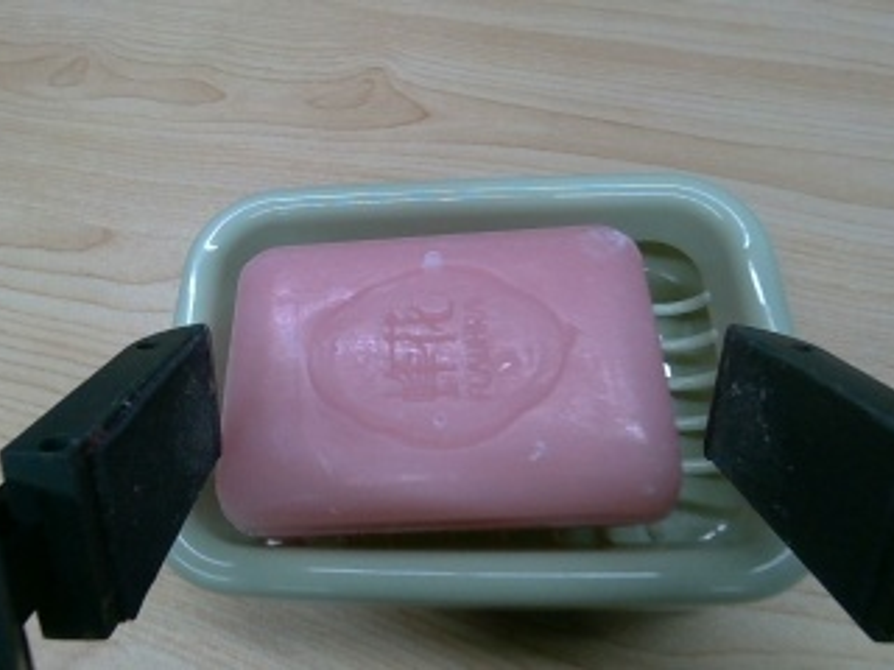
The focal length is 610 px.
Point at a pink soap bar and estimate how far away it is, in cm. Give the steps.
Location: (448, 400)
Opposite edges: (226, 390), (664, 372)
Span in pixels = √((664 - 226)² + (390 - 372)²) = 438 px
True span ≈ 7.6 cm
Distance = focal length × true span / span in pixels = 610 × 7.6 / 438 = 10.6 cm
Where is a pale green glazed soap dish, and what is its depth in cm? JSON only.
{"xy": [708, 556], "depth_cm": 10.1}
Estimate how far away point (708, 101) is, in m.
0.180
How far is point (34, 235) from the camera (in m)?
0.180
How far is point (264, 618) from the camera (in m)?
0.131
